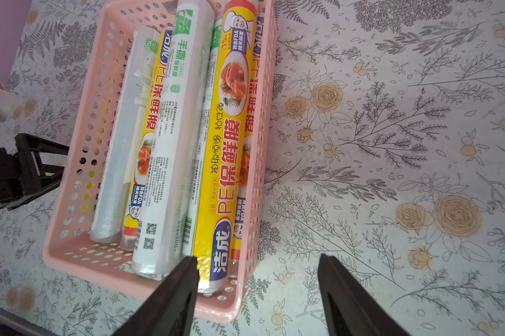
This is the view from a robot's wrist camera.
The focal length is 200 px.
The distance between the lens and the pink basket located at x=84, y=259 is 239 millimetres.
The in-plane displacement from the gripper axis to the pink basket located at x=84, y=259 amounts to 212 millimetres to the left and 121 millimetres down.
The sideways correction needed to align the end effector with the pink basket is 212 millimetres to the left.
